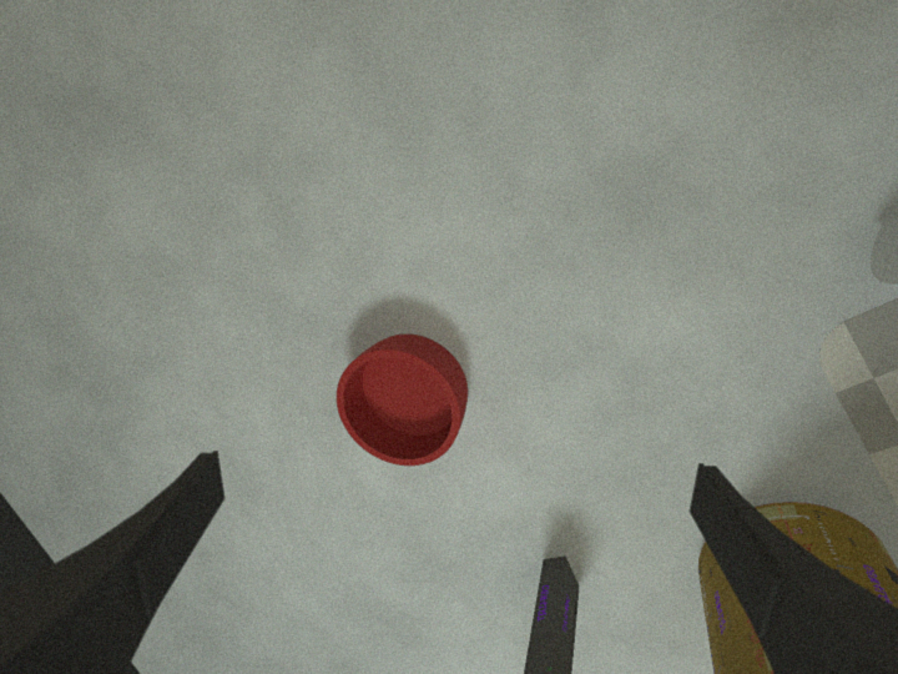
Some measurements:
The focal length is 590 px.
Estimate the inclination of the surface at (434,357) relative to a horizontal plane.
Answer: Approximately 87 degrees
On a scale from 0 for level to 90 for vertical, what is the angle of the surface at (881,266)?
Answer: Approximately 90 degrees
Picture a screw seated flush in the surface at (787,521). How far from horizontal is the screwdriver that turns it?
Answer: Approximately 0 degrees
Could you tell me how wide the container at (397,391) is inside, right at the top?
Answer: Approximately 4.9 cm
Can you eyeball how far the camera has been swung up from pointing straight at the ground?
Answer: Approximately 27 degrees
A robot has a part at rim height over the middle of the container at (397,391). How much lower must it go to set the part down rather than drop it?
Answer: Approximately 1.8 cm
